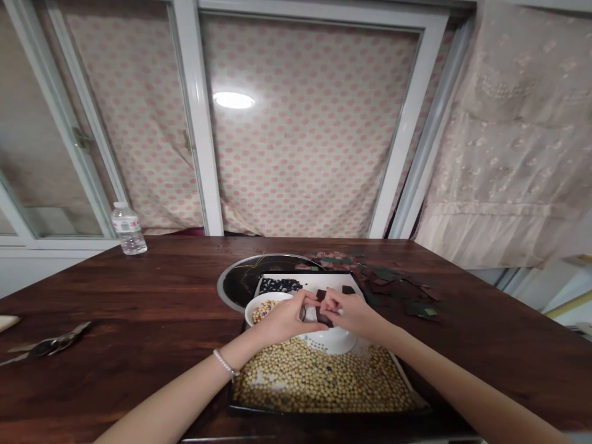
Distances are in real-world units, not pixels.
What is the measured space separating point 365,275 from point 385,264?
129mm

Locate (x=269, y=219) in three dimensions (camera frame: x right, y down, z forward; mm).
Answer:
(-121, -14, 892)

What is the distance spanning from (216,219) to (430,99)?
1019 millimetres

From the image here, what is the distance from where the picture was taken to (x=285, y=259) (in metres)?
0.645

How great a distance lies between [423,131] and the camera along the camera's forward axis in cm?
77.7

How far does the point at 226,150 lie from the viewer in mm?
744

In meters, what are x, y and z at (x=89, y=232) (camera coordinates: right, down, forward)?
(-0.943, 0.064, 0.879)

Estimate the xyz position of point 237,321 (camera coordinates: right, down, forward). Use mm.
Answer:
(-116, 260, 378)

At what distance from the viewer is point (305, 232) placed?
95.4cm

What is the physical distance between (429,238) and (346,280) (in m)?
0.587

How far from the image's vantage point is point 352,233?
990 millimetres

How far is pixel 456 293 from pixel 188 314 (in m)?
0.635

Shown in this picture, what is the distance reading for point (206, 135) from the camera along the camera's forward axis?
2.211ft

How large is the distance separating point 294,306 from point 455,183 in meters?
0.874

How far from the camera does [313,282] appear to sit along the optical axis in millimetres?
513

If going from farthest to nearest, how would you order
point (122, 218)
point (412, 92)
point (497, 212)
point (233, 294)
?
point (497, 212) > point (412, 92) > point (122, 218) > point (233, 294)

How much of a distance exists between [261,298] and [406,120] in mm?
907

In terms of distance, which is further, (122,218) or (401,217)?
(401,217)

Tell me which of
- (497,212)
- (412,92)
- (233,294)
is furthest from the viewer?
(497,212)

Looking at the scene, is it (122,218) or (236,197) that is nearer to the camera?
(122,218)

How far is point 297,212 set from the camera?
0.892 meters

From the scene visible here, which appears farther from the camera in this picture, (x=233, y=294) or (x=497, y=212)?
(x=497, y=212)

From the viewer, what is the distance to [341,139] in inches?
30.29
